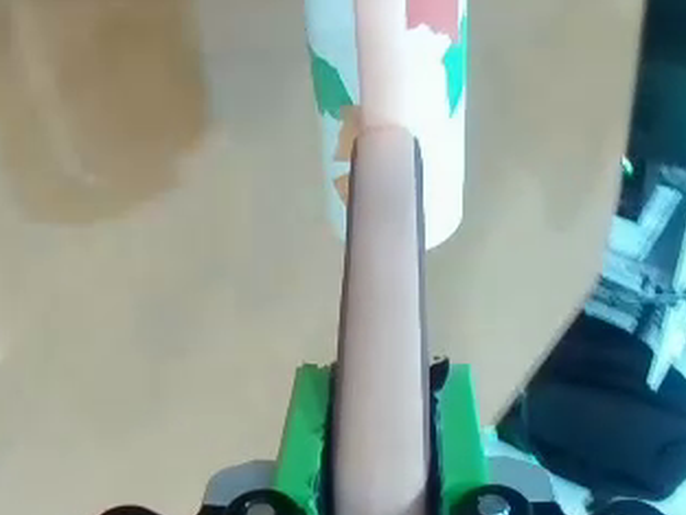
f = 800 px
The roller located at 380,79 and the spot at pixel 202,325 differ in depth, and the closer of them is the roller located at 380,79.
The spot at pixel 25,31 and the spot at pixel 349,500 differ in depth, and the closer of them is the spot at pixel 349,500.
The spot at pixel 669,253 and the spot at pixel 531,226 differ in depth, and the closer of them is the spot at pixel 531,226.
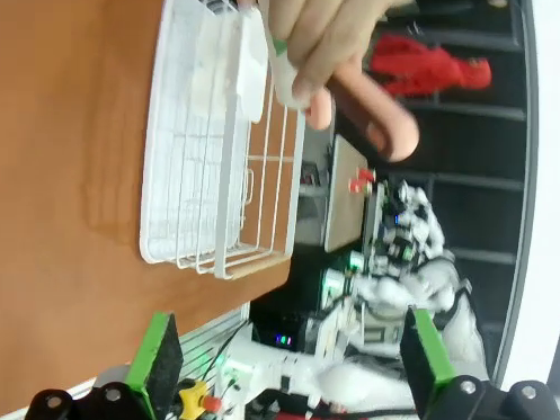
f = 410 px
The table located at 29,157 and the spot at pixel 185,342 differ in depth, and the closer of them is the table located at 29,157.
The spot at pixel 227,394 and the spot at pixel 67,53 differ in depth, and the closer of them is the spot at pixel 67,53.
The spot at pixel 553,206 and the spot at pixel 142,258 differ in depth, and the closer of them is the spot at pixel 142,258.
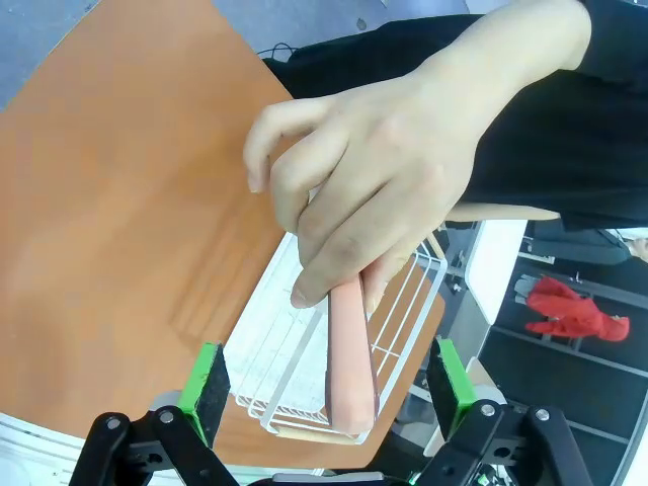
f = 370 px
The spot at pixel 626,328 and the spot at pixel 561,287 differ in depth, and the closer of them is the spot at pixel 626,328.
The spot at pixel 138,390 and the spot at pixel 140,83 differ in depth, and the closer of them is the spot at pixel 140,83.
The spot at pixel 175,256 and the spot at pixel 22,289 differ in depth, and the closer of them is the spot at pixel 22,289.
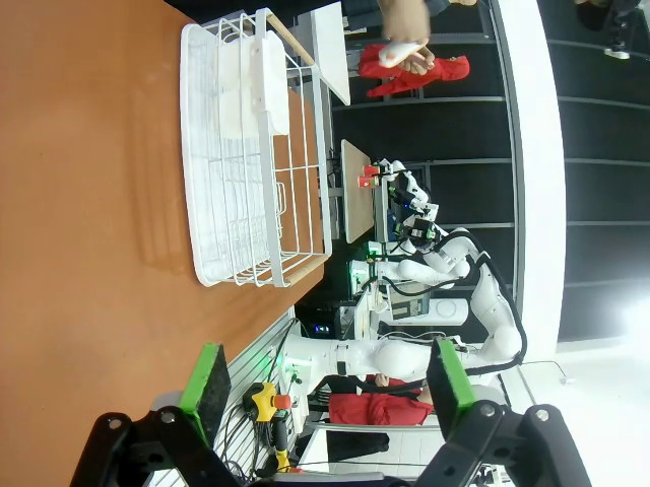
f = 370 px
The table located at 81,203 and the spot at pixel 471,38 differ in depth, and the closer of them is the table located at 81,203.
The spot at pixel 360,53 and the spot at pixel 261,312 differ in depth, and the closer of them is the spot at pixel 261,312.
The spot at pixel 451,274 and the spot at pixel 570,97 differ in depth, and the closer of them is the spot at pixel 451,274.
